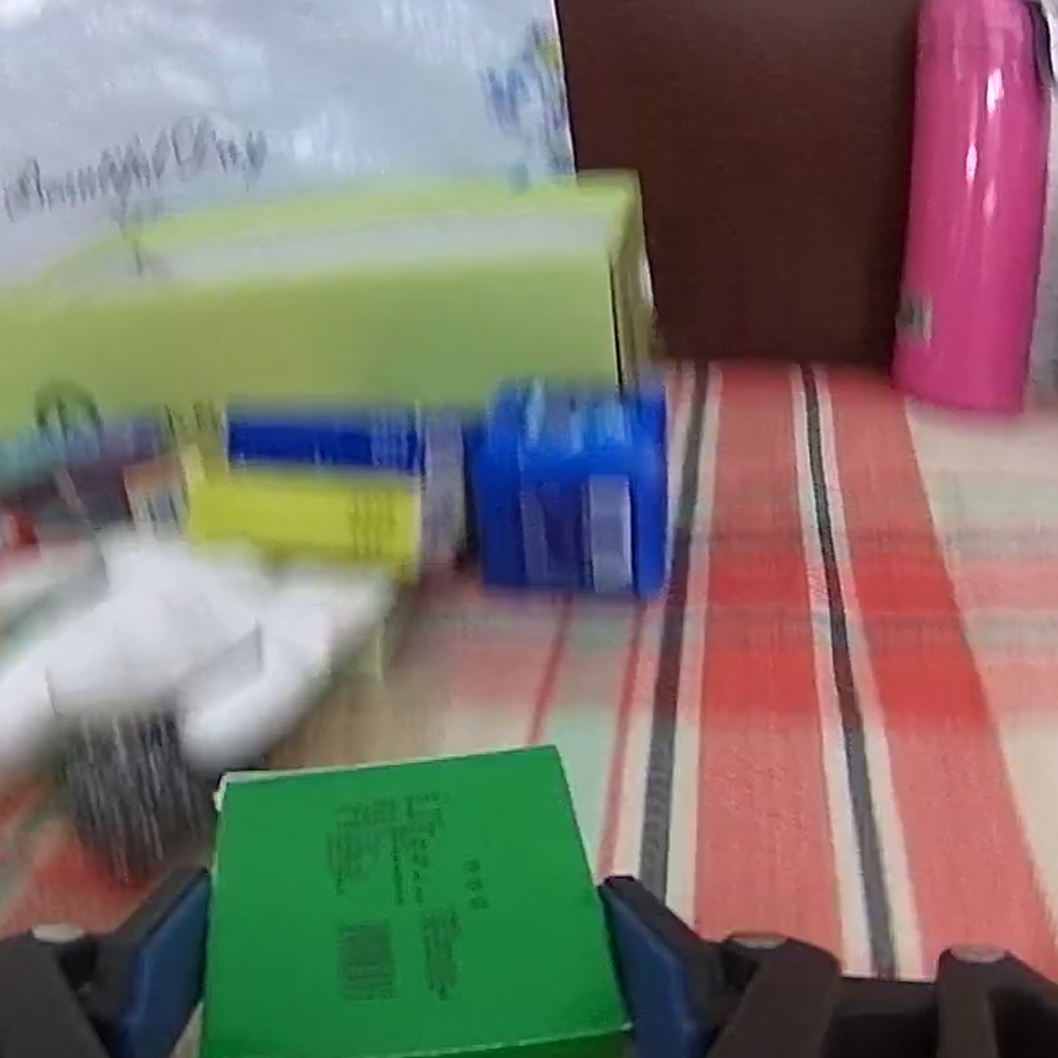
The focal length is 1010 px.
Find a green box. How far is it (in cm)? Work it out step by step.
Pixel: (410, 938)
Edges: (208, 959), (603, 920)
Apparent size = √((603 − 208)² + (959 − 920)²) = 397 px
Actual size ≈ 5.1 cm
Distance from the camera = focal length × actual size / apparent size = 1010 × 5.1 / 397 = 13.0 cm
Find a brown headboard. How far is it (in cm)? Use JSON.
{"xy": [740, 42], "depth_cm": 38.7}
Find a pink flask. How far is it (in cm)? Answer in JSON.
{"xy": [988, 78], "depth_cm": 31.6}
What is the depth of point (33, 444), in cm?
38.6
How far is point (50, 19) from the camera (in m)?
0.46
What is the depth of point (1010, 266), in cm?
34.6
